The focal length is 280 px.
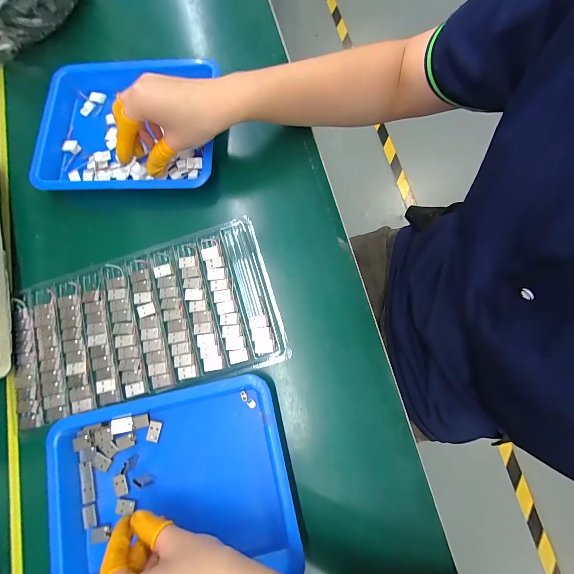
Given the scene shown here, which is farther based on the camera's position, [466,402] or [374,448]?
[466,402]

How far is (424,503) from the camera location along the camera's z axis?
0.828 feet

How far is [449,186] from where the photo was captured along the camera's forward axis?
1.10m

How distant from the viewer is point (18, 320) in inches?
12.00

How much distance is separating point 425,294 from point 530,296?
0.14 metres

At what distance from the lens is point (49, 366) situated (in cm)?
29.2

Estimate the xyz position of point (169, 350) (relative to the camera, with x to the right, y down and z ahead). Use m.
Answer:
(-0.123, 0.066, 0.288)

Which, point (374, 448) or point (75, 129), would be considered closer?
point (374, 448)

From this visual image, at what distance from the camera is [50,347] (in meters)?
0.30

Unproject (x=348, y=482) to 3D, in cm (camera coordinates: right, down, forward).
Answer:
(6.1, 19.3, 27.1)

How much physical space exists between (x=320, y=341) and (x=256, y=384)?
7.8cm

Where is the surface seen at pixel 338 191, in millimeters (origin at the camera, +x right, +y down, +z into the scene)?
(200, -371, 1071)

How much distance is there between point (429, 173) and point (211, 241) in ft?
3.60

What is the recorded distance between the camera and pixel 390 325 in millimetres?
400

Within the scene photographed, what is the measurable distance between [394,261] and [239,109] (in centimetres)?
29.1

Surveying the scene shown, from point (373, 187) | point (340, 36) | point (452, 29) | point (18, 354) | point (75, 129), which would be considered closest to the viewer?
point (452, 29)

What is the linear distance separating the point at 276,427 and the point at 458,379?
24.9cm

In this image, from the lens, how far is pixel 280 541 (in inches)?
9.71

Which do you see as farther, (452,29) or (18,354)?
(18,354)

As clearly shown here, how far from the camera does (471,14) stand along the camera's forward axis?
0.23 meters

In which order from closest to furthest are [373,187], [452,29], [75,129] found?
[452,29]
[75,129]
[373,187]

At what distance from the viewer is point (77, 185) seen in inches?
12.49

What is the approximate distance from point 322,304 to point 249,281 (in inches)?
3.25
